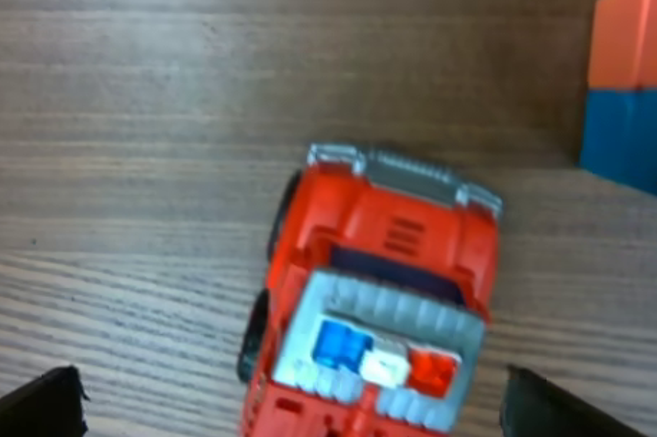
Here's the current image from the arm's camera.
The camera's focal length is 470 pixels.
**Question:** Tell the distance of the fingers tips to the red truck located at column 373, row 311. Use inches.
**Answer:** Distance is 1 in.

